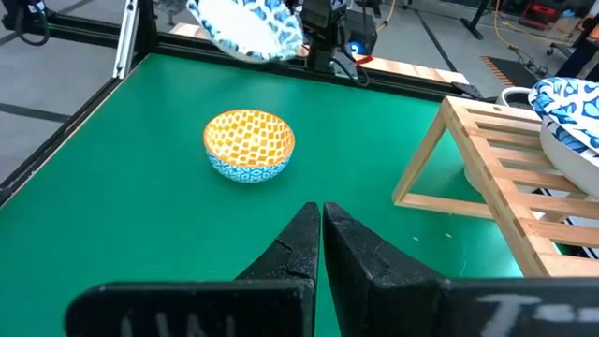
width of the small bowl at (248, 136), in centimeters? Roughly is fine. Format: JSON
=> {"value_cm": 11}
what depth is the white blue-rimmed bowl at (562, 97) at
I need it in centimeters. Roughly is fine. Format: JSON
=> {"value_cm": 25}
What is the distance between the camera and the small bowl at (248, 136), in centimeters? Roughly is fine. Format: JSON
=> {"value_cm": 46}
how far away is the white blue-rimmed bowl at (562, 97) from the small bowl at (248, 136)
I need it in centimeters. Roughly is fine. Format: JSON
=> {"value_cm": 36}
